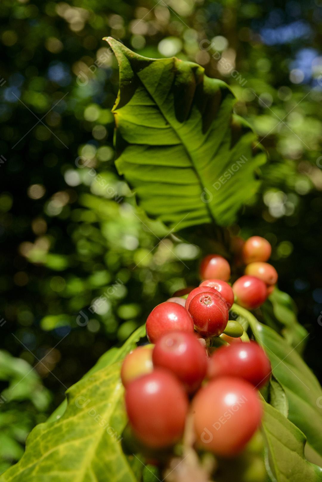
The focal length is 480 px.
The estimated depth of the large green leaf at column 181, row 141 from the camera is 16.6 cm.
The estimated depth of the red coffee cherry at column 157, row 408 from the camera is 9.6 cm.
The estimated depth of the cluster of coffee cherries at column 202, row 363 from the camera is 10.5 cm.
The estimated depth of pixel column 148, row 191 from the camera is 18.1 cm.
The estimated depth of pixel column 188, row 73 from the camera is 15.1 cm.
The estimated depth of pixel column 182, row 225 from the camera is 19.3 cm.
